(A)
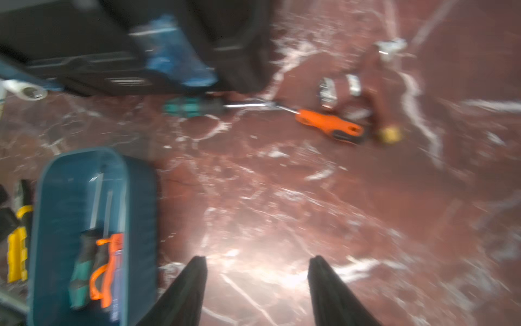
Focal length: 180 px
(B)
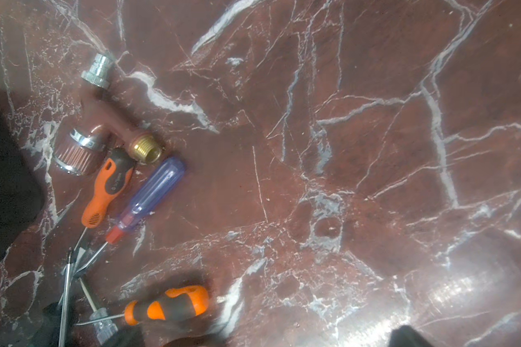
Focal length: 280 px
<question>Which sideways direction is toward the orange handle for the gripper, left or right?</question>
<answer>left</answer>
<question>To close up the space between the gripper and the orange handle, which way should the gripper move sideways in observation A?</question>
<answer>left</answer>
